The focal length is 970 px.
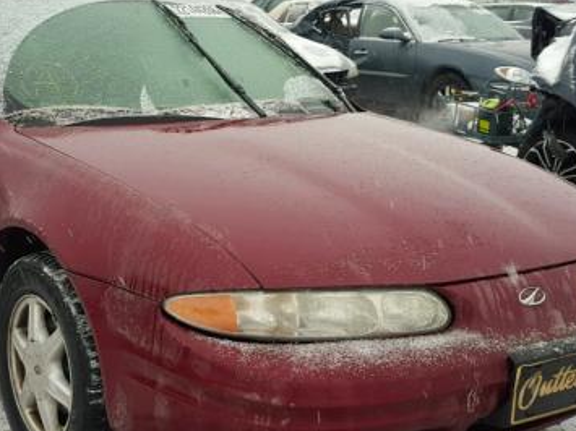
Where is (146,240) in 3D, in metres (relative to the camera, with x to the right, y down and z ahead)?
(-0.34, 0.06, 2.33)

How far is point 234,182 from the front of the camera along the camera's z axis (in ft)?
8.52

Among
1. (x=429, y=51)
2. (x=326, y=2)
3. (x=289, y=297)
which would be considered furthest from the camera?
(x=326, y=2)

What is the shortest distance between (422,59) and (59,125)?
7.60 metres

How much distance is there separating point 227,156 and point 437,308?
809 millimetres

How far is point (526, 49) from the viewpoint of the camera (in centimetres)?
1007

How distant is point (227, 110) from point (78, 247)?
990 millimetres

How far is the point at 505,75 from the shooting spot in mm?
9155

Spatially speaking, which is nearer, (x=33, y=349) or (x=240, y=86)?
(x=33, y=349)

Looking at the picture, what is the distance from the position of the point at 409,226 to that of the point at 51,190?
97 cm

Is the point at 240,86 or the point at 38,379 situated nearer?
the point at 38,379

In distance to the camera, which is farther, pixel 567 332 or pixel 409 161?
pixel 409 161

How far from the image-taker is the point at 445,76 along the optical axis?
32.8 feet

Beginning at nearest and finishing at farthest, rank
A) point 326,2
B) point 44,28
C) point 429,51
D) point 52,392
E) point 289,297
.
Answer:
point 289,297
point 52,392
point 44,28
point 429,51
point 326,2

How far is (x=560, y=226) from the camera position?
109 inches

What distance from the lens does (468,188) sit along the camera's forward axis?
284 centimetres

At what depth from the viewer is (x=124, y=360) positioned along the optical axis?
2328 millimetres

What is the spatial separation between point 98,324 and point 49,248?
1.00ft

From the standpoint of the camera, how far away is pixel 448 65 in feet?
32.5

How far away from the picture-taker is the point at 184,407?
221cm

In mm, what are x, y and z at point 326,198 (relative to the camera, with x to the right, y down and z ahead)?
(101, -44, 2572)

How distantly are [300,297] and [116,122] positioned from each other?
1101 mm

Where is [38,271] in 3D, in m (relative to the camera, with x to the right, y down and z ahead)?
(-0.68, 0.15, 2.60)
